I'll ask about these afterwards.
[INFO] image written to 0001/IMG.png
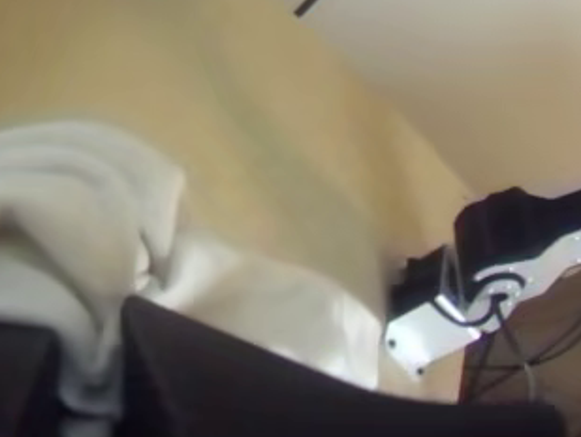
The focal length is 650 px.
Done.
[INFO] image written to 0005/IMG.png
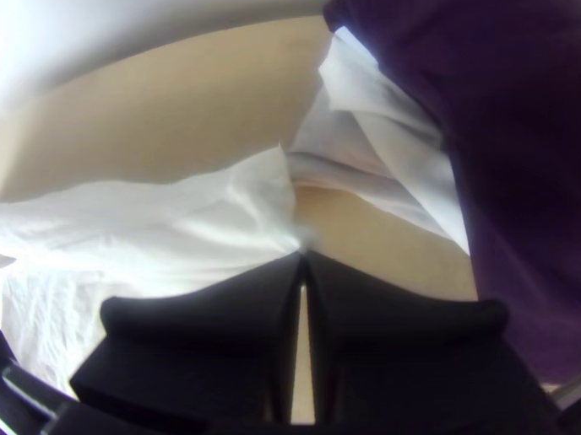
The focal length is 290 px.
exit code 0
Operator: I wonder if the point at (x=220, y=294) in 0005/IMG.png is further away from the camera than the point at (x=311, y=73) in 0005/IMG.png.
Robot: no
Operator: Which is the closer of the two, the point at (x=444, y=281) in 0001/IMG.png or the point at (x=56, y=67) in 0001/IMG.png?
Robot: Going with the point at (x=56, y=67) in 0001/IMG.png.
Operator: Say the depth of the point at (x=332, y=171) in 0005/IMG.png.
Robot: About 0.196 metres.
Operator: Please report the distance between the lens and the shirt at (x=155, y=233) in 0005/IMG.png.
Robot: 0.231 metres, roughly.
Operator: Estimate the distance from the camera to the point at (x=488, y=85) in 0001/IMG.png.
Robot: Somewhere near 1.340 metres.
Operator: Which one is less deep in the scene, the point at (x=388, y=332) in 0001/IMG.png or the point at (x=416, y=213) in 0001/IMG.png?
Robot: The point at (x=388, y=332) in 0001/IMG.png, it seems.
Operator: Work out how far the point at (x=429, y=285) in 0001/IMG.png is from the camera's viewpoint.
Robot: Around 0.518 metres.
